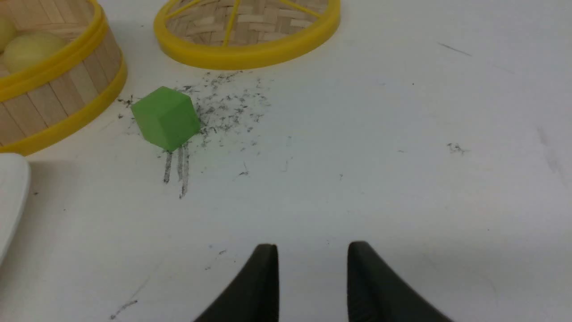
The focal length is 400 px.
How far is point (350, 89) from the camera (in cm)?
33.2
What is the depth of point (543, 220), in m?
0.230
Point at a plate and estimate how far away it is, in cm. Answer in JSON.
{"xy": [14, 167], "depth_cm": 27.2}
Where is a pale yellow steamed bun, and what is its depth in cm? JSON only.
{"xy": [36, 45], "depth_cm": 33.5}
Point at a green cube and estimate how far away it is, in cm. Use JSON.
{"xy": [163, 112], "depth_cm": 28.2}
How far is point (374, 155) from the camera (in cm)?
27.7
